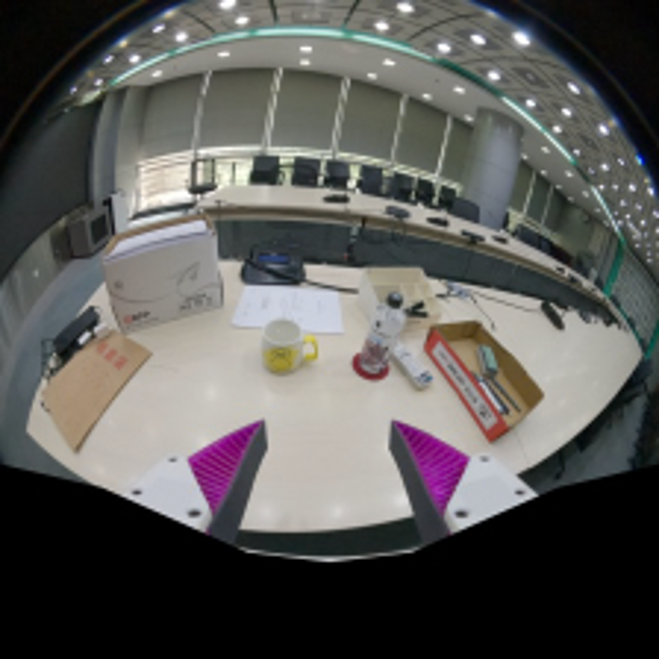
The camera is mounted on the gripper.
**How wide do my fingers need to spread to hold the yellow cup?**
approx. 10.5 centimeters

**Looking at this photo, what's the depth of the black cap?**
approx. 46.3 centimeters

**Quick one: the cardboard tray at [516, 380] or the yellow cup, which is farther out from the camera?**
the cardboard tray

